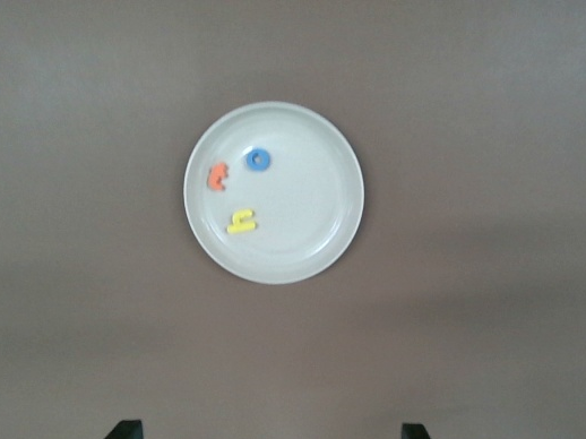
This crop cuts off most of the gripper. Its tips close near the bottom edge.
1. Operator question: how far should I jog the arm left/right and up/down to center on the plate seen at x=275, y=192 (centimetres)? Digits only. Use signs: + is right and up.
(-2.0, 11.2)
2. What is the forward (approach-axis) distance from the jaw tips to the plate (centimetres)? Digits only.
35.3
